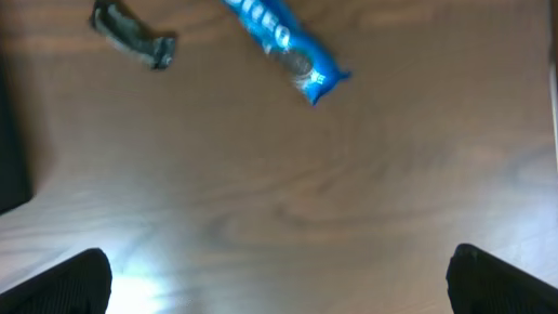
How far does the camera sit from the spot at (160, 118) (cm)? 34.8 cm
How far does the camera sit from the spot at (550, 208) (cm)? 48.7 cm
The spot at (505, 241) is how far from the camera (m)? 0.471 m
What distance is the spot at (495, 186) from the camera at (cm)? 46.0 cm
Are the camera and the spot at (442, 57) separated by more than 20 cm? yes
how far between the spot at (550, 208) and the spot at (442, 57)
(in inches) 10.5 in
